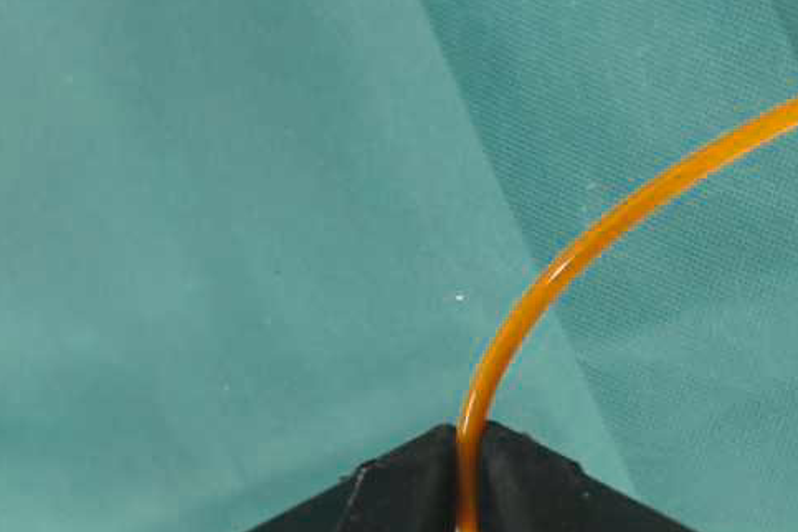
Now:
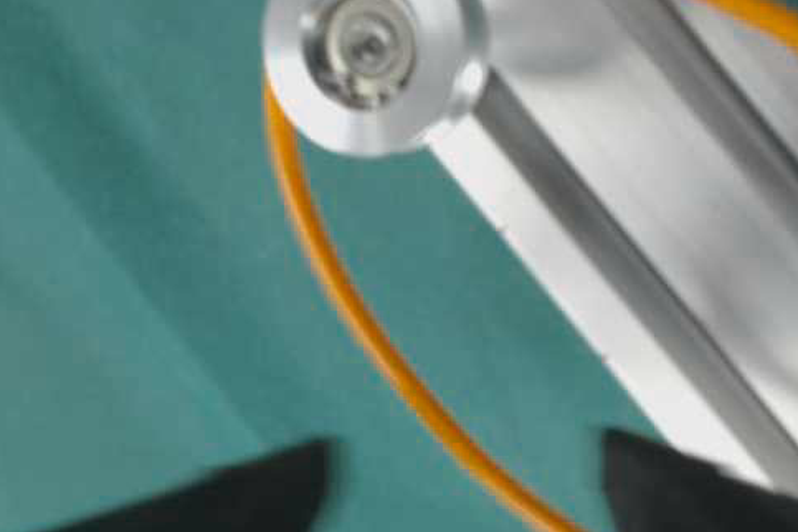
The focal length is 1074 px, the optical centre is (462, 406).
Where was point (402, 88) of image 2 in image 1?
out of view
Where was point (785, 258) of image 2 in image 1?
out of view
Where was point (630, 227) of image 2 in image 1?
out of view
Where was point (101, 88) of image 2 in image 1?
out of view
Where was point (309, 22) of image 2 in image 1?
out of view
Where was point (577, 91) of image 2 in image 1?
out of view
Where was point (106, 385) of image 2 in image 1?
out of view
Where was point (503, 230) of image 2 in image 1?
out of view
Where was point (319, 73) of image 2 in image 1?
out of view
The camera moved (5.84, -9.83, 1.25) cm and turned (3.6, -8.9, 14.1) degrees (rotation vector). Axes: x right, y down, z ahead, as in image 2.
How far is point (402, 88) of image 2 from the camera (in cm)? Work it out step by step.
Match in image 1: out of view, so can't triangulate
Estimated depth ≈ 16.3 cm
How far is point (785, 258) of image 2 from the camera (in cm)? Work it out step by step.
Match in image 1: out of view, so can't triangulate
Estimated depth ≈ 18.9 cm
